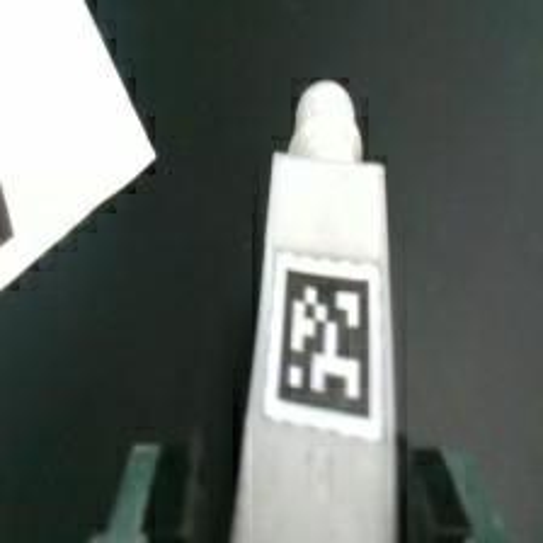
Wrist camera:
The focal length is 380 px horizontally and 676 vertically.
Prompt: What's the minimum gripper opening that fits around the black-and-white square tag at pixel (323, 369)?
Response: ~2.4 centimeters

